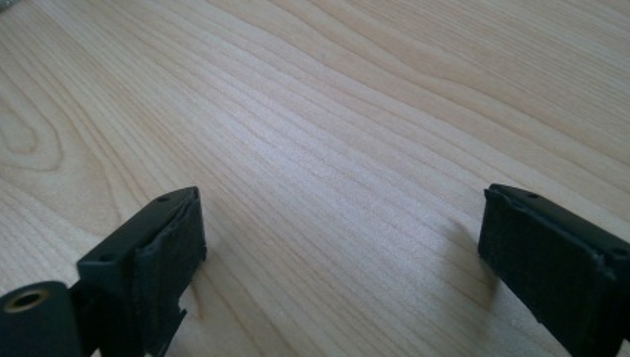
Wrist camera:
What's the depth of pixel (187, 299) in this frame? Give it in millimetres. 95
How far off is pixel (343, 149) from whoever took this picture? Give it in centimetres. 11.9
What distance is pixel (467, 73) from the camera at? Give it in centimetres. 13.7
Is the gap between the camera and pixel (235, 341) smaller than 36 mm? no
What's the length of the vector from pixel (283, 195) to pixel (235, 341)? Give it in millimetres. 46
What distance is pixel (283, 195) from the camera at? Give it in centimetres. 11.0
